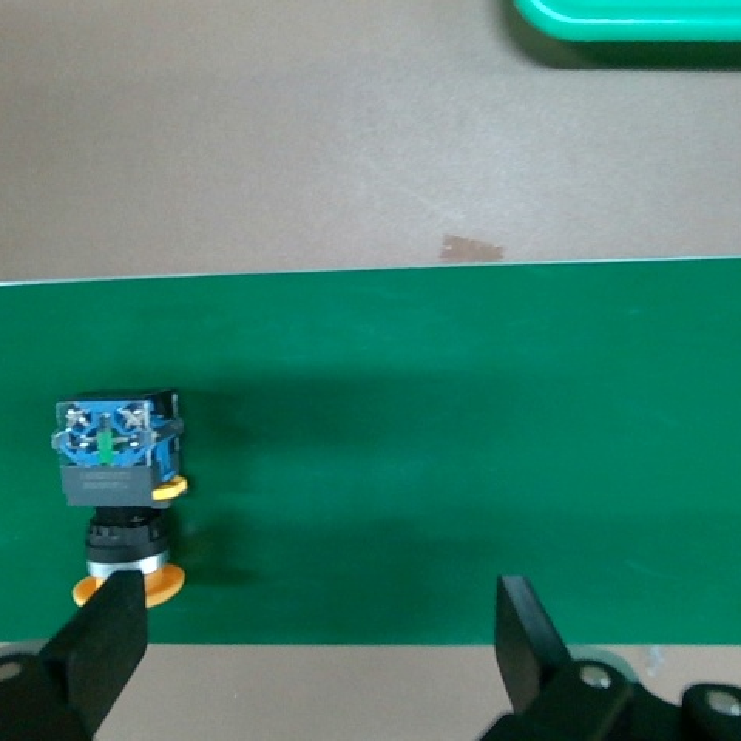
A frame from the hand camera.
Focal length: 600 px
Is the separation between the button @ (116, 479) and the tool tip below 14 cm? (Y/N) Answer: Y
